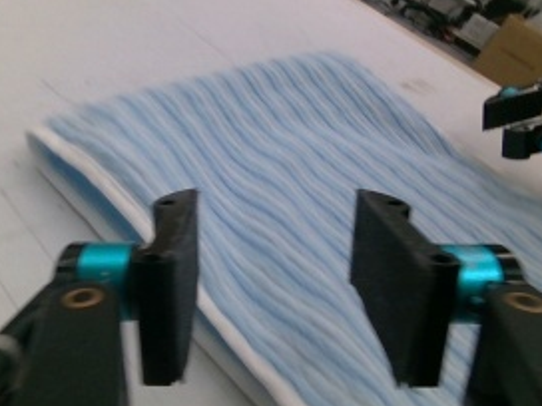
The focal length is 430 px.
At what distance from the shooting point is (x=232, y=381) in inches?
5.99

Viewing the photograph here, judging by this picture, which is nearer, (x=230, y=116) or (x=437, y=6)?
(x=230, y=116)

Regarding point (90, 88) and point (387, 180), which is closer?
point (90, 88)

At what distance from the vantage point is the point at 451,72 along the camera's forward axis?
519mm

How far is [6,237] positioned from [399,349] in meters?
0.146

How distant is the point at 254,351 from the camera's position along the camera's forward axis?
0.163 metres

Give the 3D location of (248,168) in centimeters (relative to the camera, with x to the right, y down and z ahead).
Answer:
(-1.3, -1.9, 24.1)

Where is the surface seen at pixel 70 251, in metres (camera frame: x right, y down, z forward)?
(-0.037, 0.009, 0.077)

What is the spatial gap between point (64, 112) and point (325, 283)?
0.158 metres

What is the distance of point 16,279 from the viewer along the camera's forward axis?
14.7cm

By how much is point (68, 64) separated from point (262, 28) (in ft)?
0.677

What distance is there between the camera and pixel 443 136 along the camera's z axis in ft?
1.189

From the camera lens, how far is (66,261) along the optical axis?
75 millimetres

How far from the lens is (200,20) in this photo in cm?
36.7

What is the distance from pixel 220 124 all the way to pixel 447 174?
0.171 metres

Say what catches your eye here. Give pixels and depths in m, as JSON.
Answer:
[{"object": "towel", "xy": [331, 166], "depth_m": 0.273}]

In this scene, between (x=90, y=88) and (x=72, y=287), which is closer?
(x=72, y=287)

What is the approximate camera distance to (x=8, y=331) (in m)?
0.064
